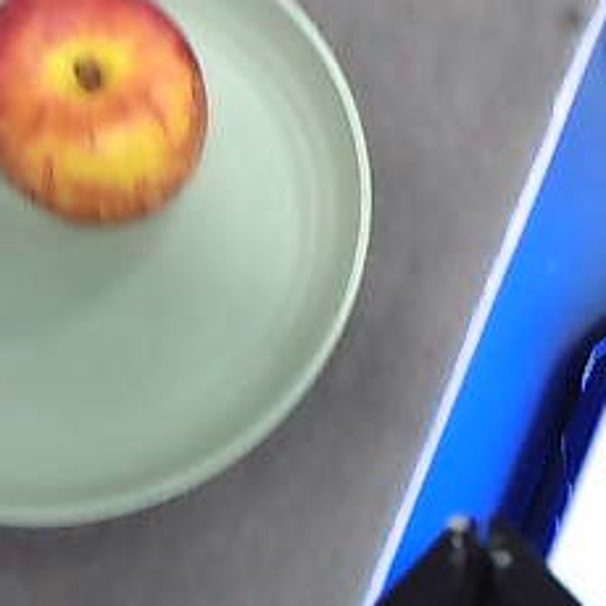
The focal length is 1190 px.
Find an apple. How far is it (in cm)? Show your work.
Pixel: (85, 93)
Edges: (12, 183), (163, 11)
Apparent span = sqrt((163 - 12)^2 + (183 - 11)^2) = 229 px
Actual span ≈ 7.1 cm
Distance = focal length * actual span / apparent span = 1190 * 7.1 / 229 = 36.9 cm
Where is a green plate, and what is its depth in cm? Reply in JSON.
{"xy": [17, 367], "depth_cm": 40.0}
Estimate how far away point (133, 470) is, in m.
0.389
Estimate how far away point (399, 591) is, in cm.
11.0
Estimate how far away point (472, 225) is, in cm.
41.5
